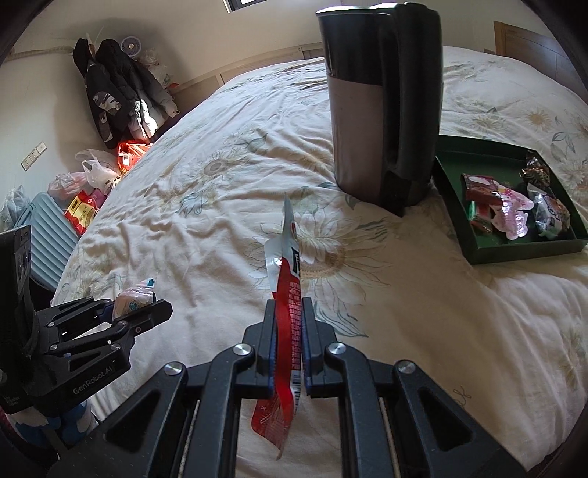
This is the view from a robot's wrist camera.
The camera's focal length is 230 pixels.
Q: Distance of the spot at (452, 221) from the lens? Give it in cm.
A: The spot at (452, 221) sits about 22.2 cm away.
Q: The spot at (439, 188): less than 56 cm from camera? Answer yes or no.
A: Yes
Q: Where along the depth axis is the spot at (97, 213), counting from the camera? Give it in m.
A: Around 0.525 m.
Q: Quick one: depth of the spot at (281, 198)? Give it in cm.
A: Close to 29.8 cm.
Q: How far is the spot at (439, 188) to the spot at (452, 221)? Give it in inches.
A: Straight line: 2.3 in.
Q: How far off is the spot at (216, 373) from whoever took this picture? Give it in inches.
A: About 2.6 in from the camera.
